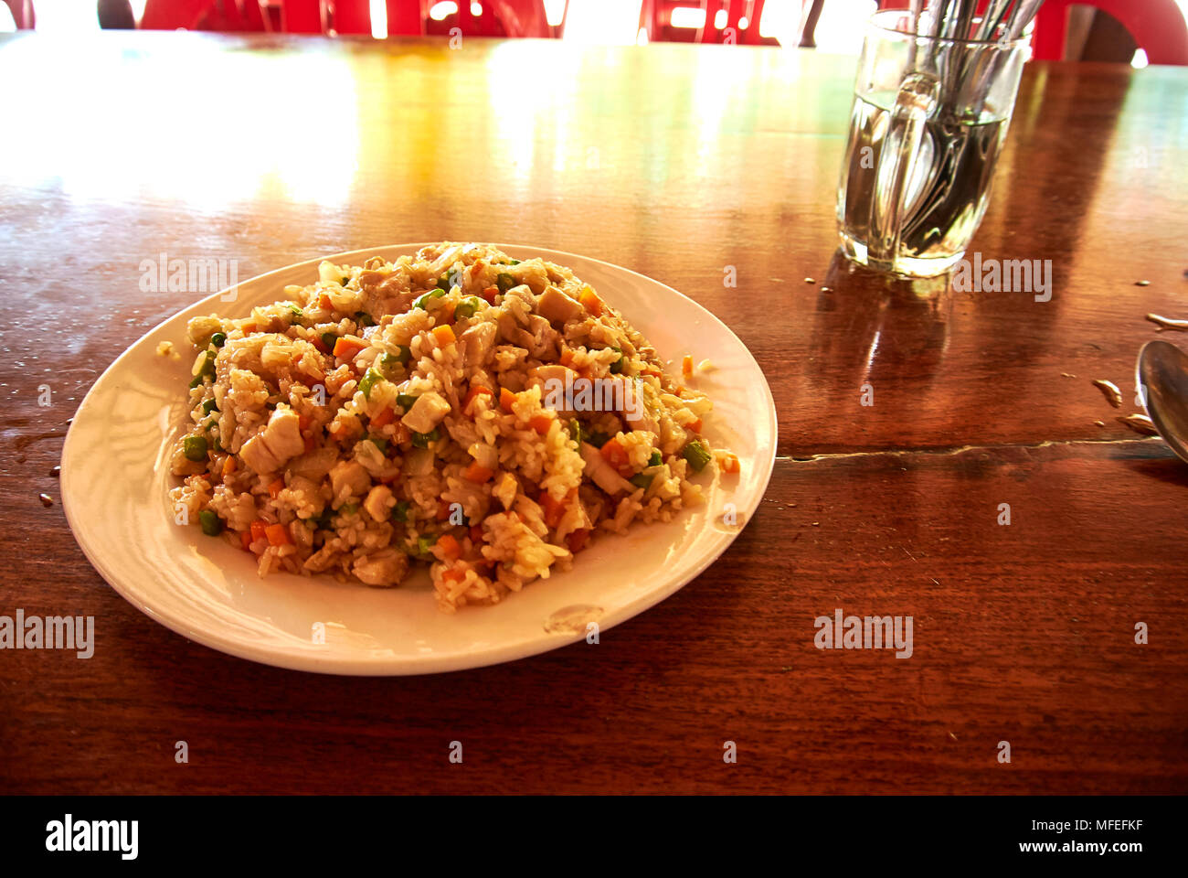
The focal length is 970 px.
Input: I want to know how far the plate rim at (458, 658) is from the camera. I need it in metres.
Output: 0.293 m
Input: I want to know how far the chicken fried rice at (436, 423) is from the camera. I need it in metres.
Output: 0.357 m
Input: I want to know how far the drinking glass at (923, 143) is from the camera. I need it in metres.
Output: 0.504 m
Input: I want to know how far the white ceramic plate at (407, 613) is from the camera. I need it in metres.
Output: 0.321 m
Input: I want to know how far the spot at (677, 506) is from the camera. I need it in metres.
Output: 0.360 m
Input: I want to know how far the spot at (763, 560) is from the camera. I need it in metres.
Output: 0.376 m
